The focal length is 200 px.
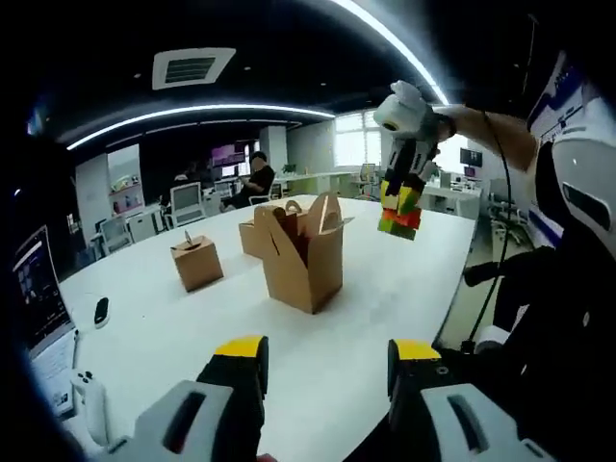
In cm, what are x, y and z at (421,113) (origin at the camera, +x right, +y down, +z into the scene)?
(13.7, -18.6, 21.3)

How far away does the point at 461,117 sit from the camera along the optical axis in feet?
0.76

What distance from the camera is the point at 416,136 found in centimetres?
24.7

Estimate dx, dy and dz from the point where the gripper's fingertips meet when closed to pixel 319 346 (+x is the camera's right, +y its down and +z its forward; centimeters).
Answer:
(-0.2, 7.9, 11.6)

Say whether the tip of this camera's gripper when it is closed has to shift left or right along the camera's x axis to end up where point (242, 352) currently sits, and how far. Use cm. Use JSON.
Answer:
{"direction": "left", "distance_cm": 3.7}

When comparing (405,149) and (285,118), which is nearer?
(405,149)

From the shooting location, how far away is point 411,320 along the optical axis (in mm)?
265

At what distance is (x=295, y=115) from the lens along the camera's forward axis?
15.994 feet

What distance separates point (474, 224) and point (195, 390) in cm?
91.4

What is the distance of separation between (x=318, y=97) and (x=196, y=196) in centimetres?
334.8

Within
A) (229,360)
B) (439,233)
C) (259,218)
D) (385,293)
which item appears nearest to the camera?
(229,360)

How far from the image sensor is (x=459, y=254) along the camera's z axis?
44.5cm

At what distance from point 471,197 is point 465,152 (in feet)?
8.05

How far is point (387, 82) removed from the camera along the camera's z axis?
2.73m

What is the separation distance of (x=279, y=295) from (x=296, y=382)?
6.25 inches

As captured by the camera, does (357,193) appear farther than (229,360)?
Yes

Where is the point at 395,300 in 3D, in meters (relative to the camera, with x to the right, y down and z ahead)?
(0.120, 0.090, 0.314)

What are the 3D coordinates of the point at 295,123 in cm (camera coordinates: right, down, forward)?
(-82.8, -383.2, 546.6)

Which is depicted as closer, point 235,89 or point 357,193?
point 235,89

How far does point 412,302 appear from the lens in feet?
1.00

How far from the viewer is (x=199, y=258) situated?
0.36 meters

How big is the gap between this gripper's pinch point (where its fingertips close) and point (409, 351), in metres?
0.06

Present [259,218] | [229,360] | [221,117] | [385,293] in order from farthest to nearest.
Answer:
[221,117] → [385,293] → [259,218] → [229,360]

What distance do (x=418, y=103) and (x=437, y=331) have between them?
31.9 centimetres

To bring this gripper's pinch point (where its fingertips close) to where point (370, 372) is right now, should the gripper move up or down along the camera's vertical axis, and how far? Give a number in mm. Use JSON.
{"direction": "down", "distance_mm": 94}

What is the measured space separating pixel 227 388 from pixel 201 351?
9.16 inches

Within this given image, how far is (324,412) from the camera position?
0.502ft
